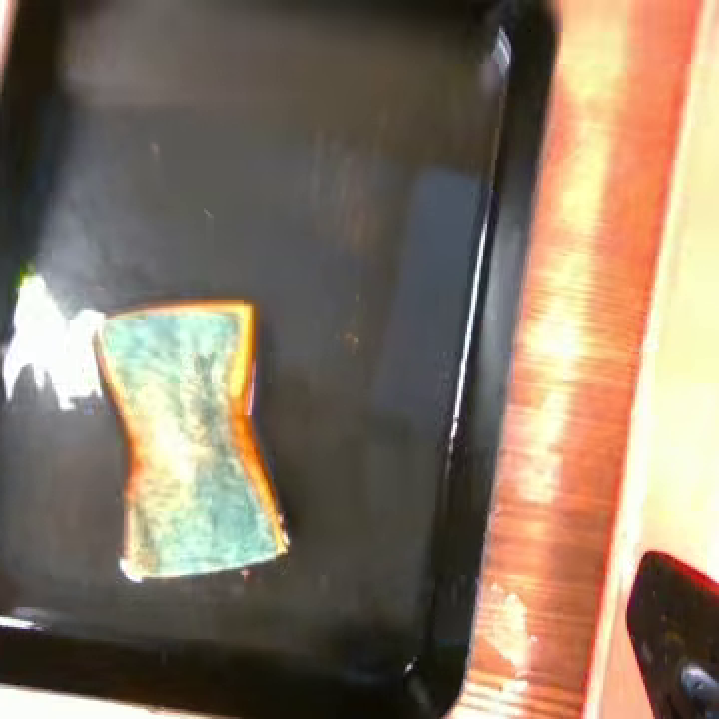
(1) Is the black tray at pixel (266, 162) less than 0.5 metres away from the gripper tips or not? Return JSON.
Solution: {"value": true}
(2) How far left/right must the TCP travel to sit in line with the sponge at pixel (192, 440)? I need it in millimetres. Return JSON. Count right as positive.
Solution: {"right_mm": -44}
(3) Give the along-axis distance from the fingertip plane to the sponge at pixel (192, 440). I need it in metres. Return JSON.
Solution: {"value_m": 0.135}
